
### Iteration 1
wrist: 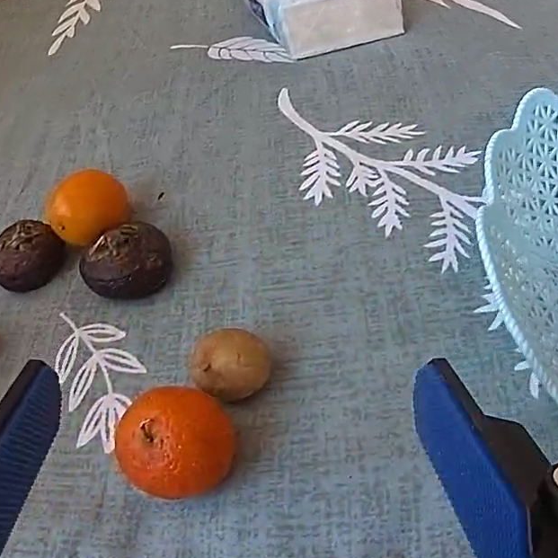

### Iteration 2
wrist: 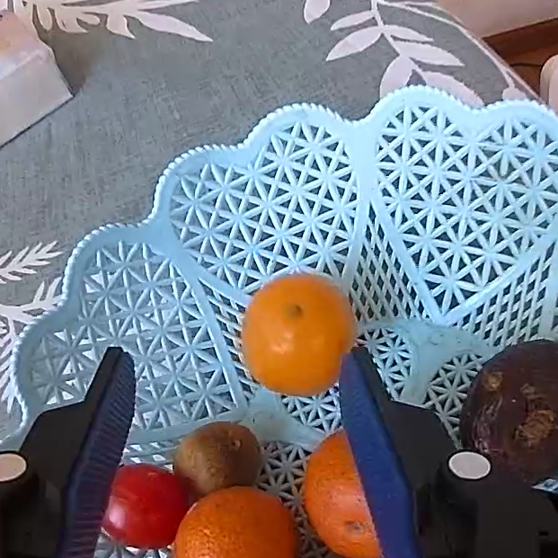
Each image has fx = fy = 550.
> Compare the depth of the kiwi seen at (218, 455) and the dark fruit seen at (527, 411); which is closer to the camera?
I'd say the dark fruit.
